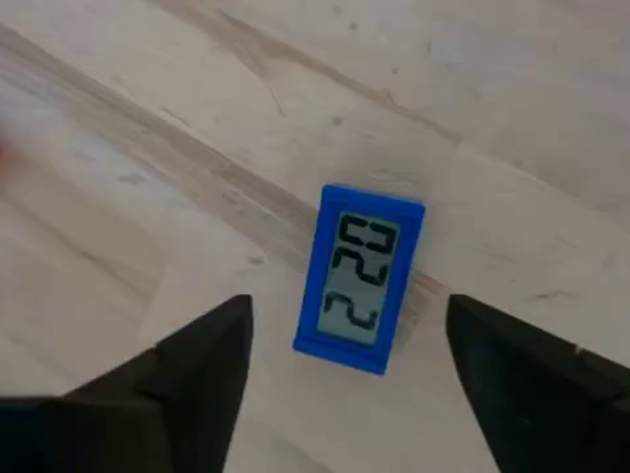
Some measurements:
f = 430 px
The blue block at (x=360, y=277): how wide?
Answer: 3.3 cm
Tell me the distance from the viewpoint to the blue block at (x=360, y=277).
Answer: 14.6 cm
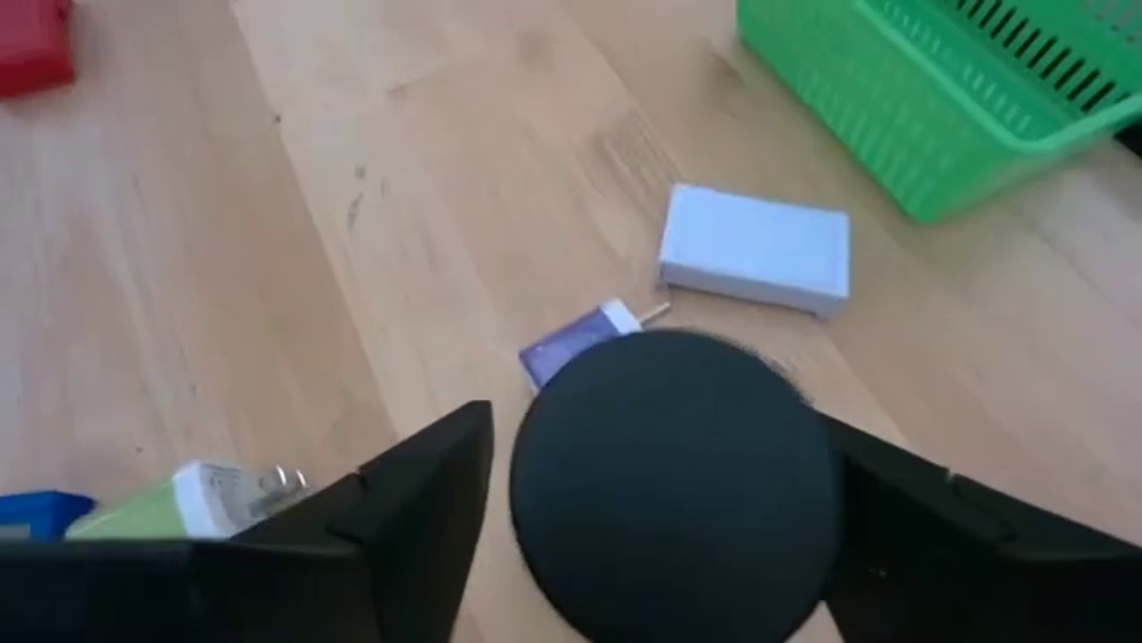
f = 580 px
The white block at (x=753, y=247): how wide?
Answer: 3.7 cm
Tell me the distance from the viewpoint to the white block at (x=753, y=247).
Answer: 19.3 cm
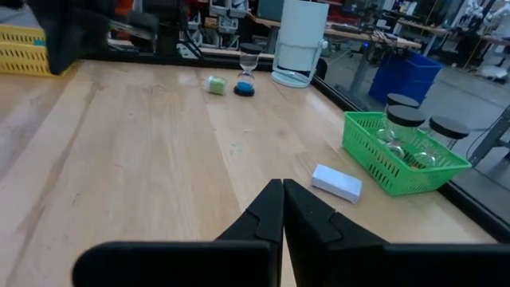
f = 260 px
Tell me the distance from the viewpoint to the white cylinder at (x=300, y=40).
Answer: 58.9 cm
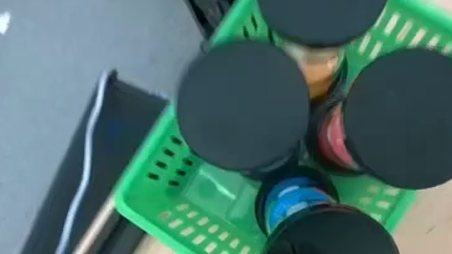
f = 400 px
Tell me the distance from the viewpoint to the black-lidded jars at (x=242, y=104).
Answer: 12.5 cm
